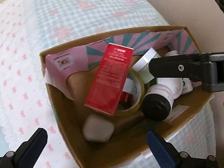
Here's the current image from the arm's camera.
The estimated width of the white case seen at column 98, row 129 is 5cm.
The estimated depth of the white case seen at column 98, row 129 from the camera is 18cm.
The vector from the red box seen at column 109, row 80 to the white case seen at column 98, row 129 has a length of 8cm.
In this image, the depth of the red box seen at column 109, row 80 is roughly 14cm.
